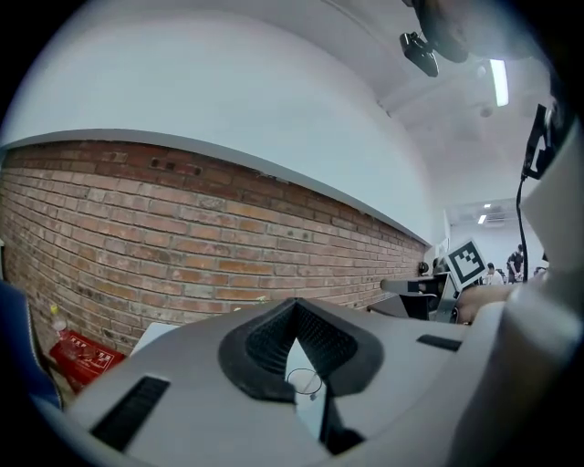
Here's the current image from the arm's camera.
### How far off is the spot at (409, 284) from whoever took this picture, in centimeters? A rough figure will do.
It's about 18 cm away.

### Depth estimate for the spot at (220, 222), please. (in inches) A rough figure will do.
It's roughly 20 in from the lens.

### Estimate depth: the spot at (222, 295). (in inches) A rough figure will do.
Looks like 19 in.

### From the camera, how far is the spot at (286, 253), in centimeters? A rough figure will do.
It's roughly 62 cm from the lens.

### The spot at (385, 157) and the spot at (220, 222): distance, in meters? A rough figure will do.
Just about 1.21 m.

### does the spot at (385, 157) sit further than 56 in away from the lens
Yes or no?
No.

